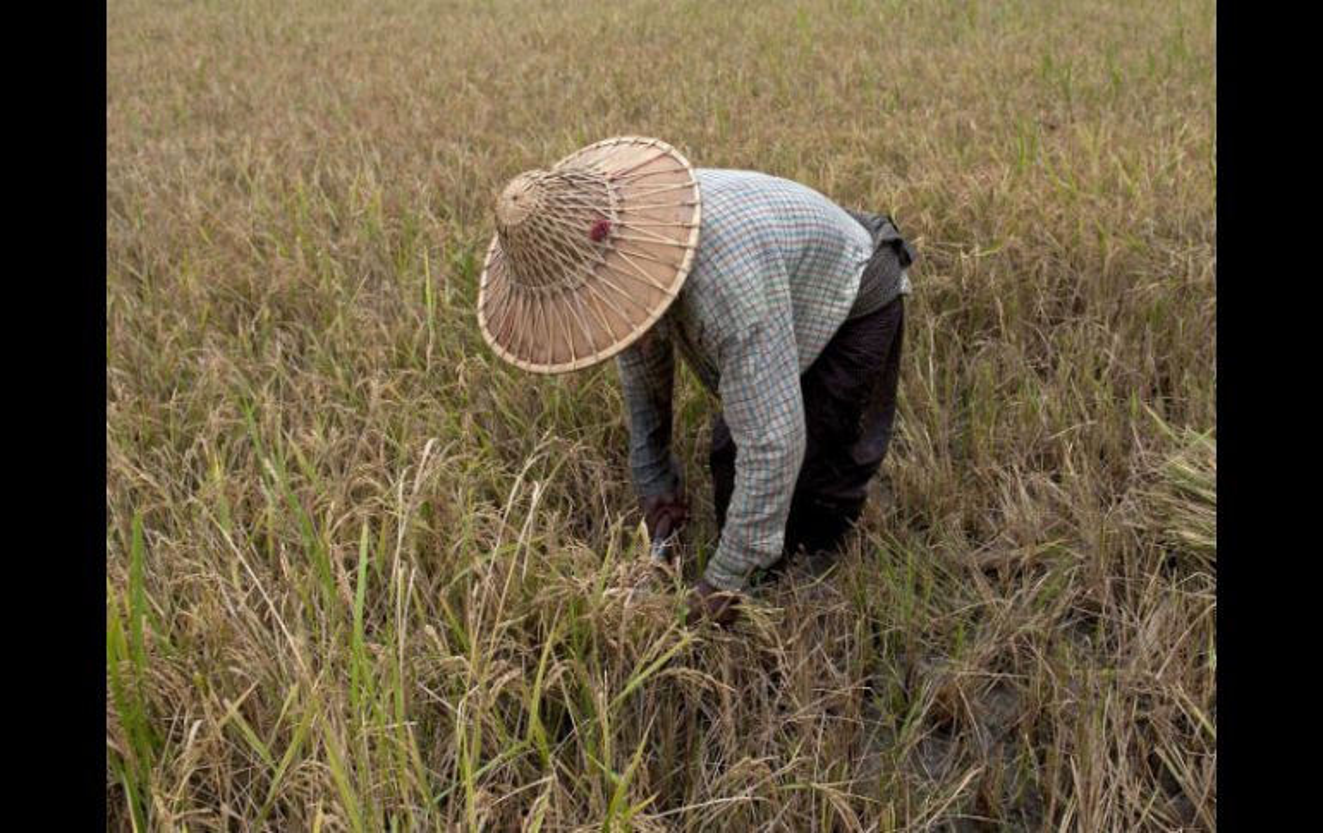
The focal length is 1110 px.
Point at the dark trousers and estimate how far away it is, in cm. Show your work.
Pixel: (832, 430)
Edges: (787, 553), (901, 296)
Size in the image = √((901 - 787)² + (553 - 296)²) = 281 px
True size ≈ 56.9 cm
Depth = focal length × true size / size in the image = 1110 × 56.9 / 281 = 224.8 cm
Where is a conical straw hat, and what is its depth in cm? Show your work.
Pixel: (588, 255)
Edges: (500, 356), (676, 150)
Size in the image = √((676 - 500)² + (356 - 150)²) = 271 px
True size ≈ 42.9 cm
Depth = focal length × true size / size in the image = 1110 × 42.9 / 271 = 175.7 cm
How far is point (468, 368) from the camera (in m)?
2.664
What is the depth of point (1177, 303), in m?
2.785
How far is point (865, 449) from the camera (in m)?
2.293
